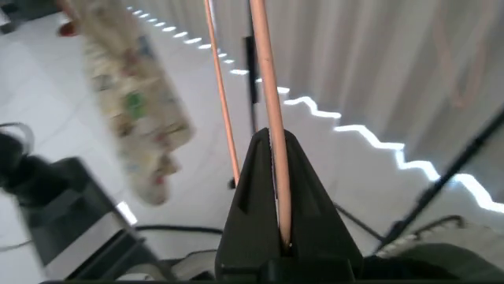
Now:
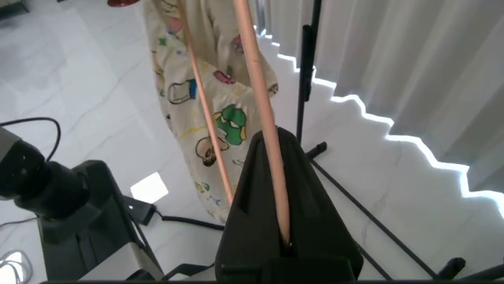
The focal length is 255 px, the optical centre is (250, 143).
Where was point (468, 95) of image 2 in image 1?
[390, 84]
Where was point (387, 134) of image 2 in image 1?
[335, 126]
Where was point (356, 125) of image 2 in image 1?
[308, 123]
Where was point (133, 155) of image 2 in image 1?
[101, 174]
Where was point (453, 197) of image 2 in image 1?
[393, 171]
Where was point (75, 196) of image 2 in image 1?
[56, 184]
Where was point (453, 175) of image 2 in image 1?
[392, 152]
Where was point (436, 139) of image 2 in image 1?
[374, 124]
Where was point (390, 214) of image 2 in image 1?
[344, 193]
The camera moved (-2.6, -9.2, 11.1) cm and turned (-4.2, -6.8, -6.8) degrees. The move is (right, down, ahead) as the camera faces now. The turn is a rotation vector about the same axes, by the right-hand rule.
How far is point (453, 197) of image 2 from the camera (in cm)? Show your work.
Match in image 1: (393, 171)
Lens distortion: small
Corrected for the turn = (393, 171) rotated by (4.2, 6.8, 6.8) degrees = (431, 173)
Parallax in y = 173 - 197 = -24 px
Pixels from centre = 173 - 143 = 30 px
Depth = (focal length × move down - pixels from centre × move ahead) / parallax = (255 × (-9.2) - 30 × 11.1) / (-24) = (-2346 - 333) / (-24) = -2679 / (-24) = 111.6 cm
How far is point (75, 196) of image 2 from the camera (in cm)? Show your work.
Match in image 1: (56, 184)
Lens distortion: small
Corrected for the turn = (56, 184) rotated by (4.2, 6.8, 6.8) degrees = (99, 143)
Parallax in y = 143 - 196 = -53 px
Pixels from centre = 143 - 143 = 0 px
Depth = (focal length × move down - pixels from centre × move ahead) / parallax = (255 × (-9.2) - 0 × 11.1) / (-53) = (-2346 - 0) / (-53) = -2346 / (-53) = 44.3 cm
